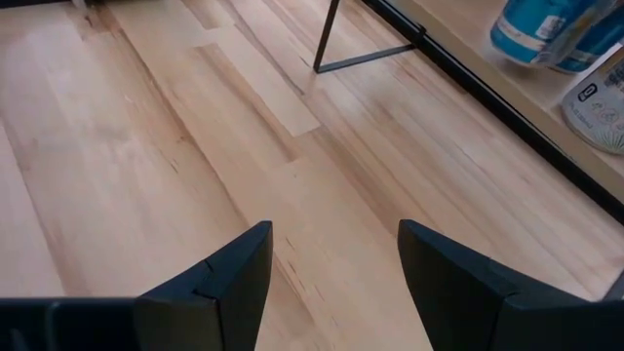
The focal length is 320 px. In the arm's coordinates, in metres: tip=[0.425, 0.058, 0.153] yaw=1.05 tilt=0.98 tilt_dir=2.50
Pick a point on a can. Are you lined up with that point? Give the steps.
Can: at (592, 103)
Where the gripper would land, going straight down: (283, 323)
Error right in the picture ~ 0.170 m
Error up in the picture ~ 0.106 m
Picture right, in the arm's axes = (cos(yaw), sin(yaw)) = (cos(1.05), sin(1.05)) = (0.498, 0.867)
Picture up, in the arm's axes = (-sin(yaw), cos(yaw)) = (-0.867, 0.498)
Move = error right * picture right + error up * picture up = 0.170 * (0.498, 0.867) + 0.106 * (-0.867, 0.498) = (-0.007, 0.200) m
Goal = tip + move = (0.425, 0.058) + (-0.007, 0.200) = (0.418, 0.258) m
Length of the move = sqrt((-0.007)**2 + 0.200**2) = 0.200 m
Lined up (within 0.02 m)? 0.200 >= 0.02, so no
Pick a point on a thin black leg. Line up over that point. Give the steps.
Thin black leg: at (322, 68)
Where the gripper would land, going straight down: (283, 323)
Error right in the picture ~ 0.034 m
Error up in the picture ~ 0.314 m
Picture right, in the arm's axes = (cos(yaw), sin(yaw)) = (cos(1.05), sin(1.05)) = (0.498, 0.867)
Picture up, in the arm's axes = (-sin(yaw), cos(yaw)) = (-0.867, 0.498)
Move = error right * picture right + error up * picture up = 0.034 * (0.498, 0.867) + 0.314 * (-0.867, 0.498) = (-0.255, 0.186) m
Goal = tip + move = (0.425, 0.058) + (-0.255, 0.186) = (0.170, 0.244) m
Length of the move = sqrt((-0.255)**2 + 0.186**2) = 0.316 m
Lined up to begin with (within 0.02 m)? 0.316 >= 0.02, so no
